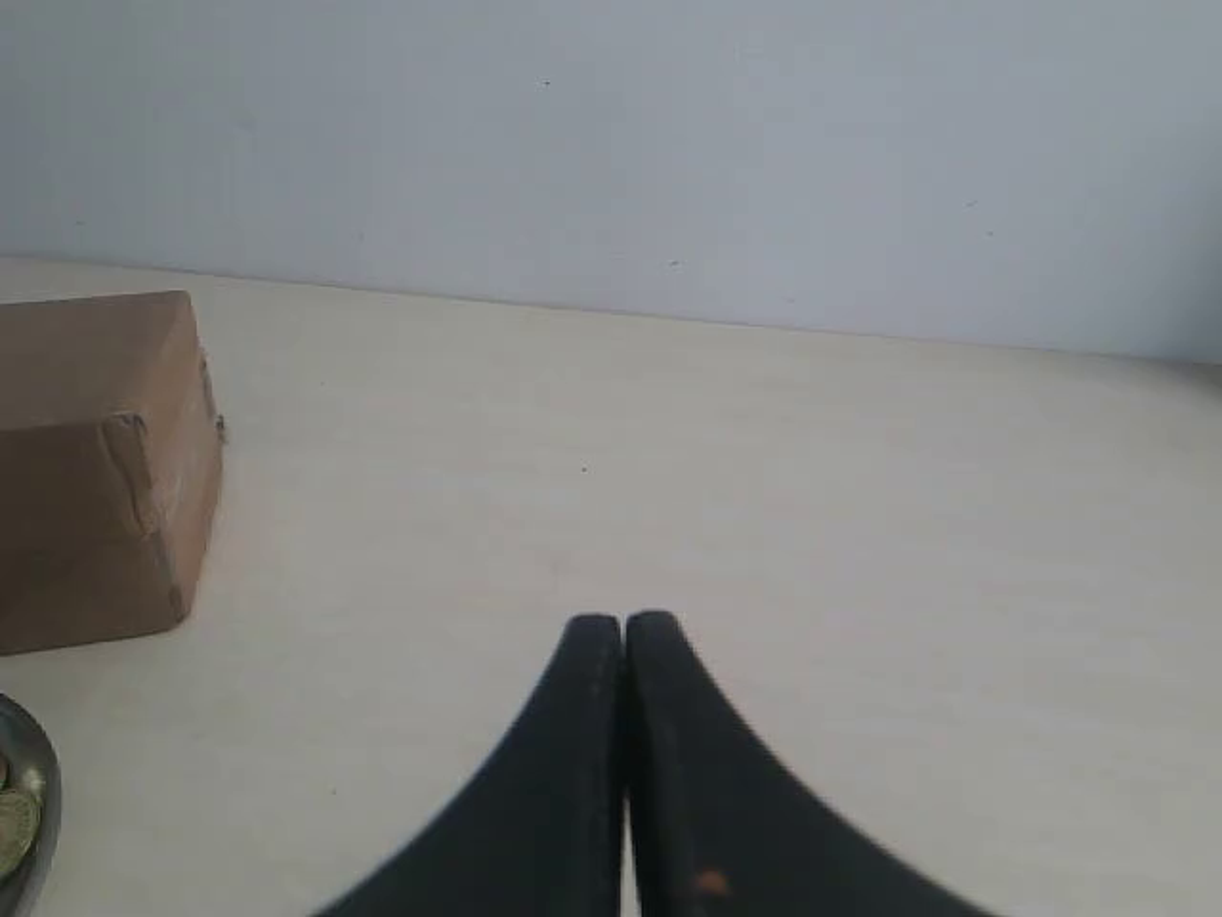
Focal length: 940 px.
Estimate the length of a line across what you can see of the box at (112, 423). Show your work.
Real size ~ 15.8 cm
Edges: (112, 297), (112, 639)
Size in the image = 639 - 297 = 342 px
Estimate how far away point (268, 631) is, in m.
0.403
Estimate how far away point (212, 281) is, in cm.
74.6
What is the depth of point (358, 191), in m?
0.706
